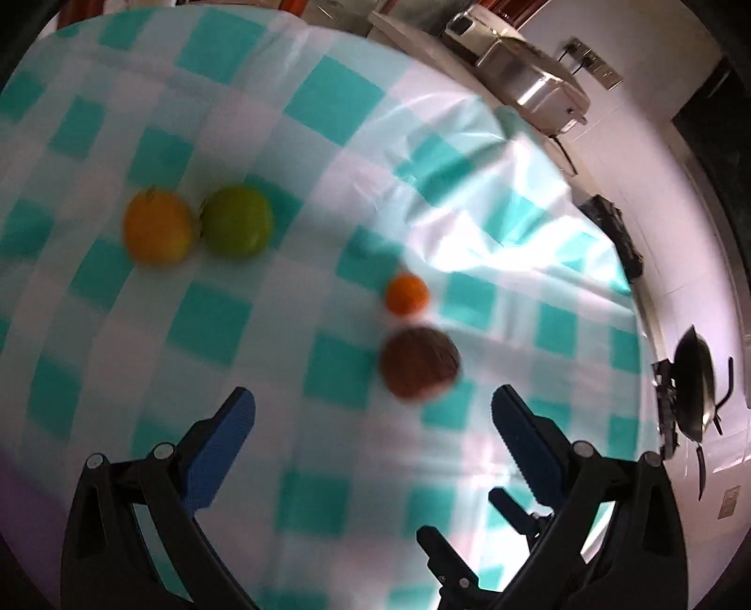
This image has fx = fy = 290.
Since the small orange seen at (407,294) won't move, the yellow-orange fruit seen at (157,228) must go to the right in the image to meet it.
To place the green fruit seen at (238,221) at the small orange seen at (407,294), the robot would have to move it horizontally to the right in the image.
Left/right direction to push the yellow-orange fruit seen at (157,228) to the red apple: right.
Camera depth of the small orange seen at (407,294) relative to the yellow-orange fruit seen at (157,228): farther.
